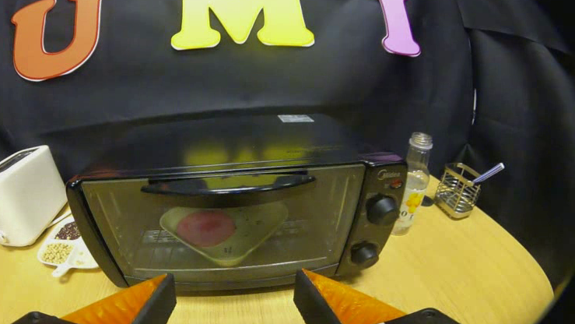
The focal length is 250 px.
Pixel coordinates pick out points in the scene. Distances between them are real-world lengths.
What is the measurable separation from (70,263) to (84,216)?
0.179 meters

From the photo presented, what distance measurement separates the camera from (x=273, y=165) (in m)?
0.190

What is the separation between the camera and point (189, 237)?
20.4 centimetres

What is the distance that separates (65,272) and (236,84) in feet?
1.657

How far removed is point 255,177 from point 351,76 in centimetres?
49.2

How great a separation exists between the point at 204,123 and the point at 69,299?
34.2 cm

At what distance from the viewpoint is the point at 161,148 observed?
0.225 metres

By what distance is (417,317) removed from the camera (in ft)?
0.244

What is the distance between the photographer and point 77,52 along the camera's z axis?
1.108ft

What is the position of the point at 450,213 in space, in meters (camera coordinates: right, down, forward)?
(0.331, 0.105, 0.409)

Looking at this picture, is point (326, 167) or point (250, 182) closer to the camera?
point (250, 182)

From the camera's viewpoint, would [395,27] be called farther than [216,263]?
Yes

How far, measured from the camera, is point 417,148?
324mm

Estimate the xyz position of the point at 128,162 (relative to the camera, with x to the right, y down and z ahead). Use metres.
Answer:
(-0.139, -0.001, 0.187)

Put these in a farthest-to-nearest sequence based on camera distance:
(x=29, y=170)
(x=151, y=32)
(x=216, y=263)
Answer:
1. (x=151, y=32)
2. (x=29, y=170)
3. (x=216, y=263)

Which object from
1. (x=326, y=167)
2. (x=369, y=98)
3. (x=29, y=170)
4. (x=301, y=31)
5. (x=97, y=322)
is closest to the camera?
(x=97, y=322)

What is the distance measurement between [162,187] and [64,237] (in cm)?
31.0

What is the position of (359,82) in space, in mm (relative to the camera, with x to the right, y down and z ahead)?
(187, -221, 575)

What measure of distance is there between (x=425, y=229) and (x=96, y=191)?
0.477 m

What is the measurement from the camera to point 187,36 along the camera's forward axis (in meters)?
0.424

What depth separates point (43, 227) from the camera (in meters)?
0.265

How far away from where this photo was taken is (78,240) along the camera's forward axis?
0.880ft

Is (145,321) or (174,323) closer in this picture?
(145,321)
